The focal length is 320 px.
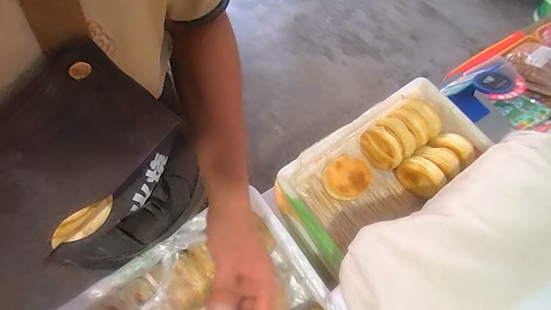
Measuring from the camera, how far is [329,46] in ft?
6.357

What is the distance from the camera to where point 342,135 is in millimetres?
643

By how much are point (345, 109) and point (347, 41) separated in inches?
20.60

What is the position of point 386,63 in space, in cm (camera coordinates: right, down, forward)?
(65.0, -53.7, 189.4)

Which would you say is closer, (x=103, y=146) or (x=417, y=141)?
(x=103, y=146)

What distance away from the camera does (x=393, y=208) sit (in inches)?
27.74

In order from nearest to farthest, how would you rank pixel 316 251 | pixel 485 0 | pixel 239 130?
1. pixel 239 130
2. pixel 316 251
3. pixel 485 0

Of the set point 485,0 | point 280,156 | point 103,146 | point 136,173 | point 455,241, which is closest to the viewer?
point 103,146

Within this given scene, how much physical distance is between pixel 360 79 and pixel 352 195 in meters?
1.316

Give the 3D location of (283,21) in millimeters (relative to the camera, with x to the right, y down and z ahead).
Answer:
(51, -827, 2010)

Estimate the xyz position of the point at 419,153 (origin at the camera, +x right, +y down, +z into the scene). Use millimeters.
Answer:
(307, -4, 690)

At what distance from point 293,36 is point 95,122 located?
1892 mm

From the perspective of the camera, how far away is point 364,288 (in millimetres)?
436

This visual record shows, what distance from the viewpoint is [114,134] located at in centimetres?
25.8

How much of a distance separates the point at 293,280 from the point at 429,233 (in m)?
0.272

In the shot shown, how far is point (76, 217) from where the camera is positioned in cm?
28.5

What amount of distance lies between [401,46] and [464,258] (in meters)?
1.764

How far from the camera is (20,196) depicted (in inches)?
9.95

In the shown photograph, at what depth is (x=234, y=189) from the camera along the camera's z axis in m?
0.360

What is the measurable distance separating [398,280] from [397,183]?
0.334 metres

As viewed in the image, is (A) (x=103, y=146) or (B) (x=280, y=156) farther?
(B) (x=280, y=156)

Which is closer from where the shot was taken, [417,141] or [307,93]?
[417,141]

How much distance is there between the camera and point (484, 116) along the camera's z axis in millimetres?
858
